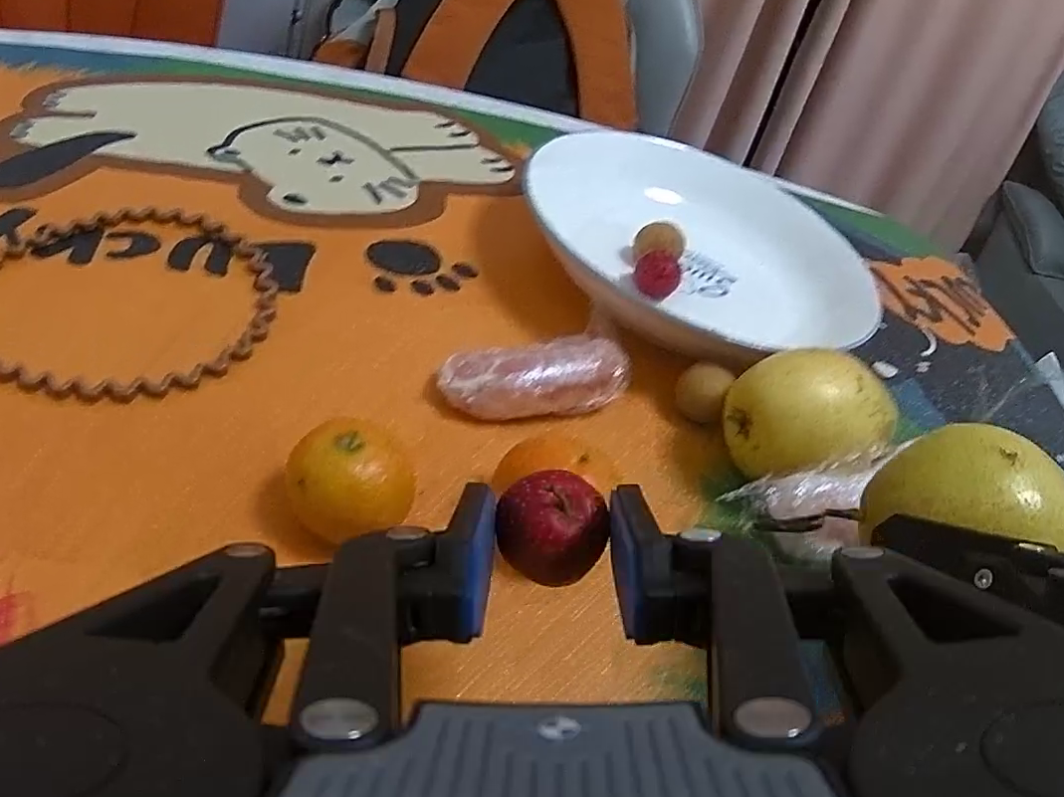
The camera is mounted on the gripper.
Since the backpack at 483,24 won't move, the wavy brown hairband must go to the right in the image to meet it.
With respect to the white plate at 770,280, the wavy brown hairband is positioned to the left in the frame.
From the backpack at 483,24, the spot where the small red fruit at 549,517 is lies, in the camera's frame, 3.0 inches to the right, 14.0 inches down and 24.0 inches back.
The wavy brown hairband is the target; the vertical direction the small red fruit at 549,517 needs to travel in the image is up.
the on-screen vertical direction for getting the white plate at 770,280 to the backpack at 483,24 is up
Judged by distance to the camera, the wavy brown hairband versus the backpack at 483,24 is closer.
the white plate at 770,280 is the destination; in depth from the camera, the small red fruit at 549,517 goes farther
